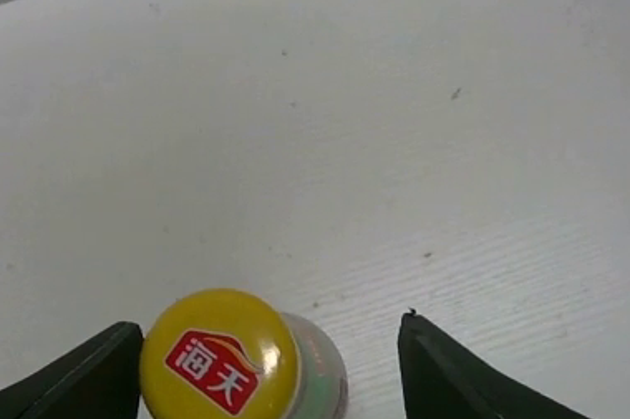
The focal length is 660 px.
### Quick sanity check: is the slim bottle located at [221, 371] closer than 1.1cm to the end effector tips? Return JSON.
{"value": false}

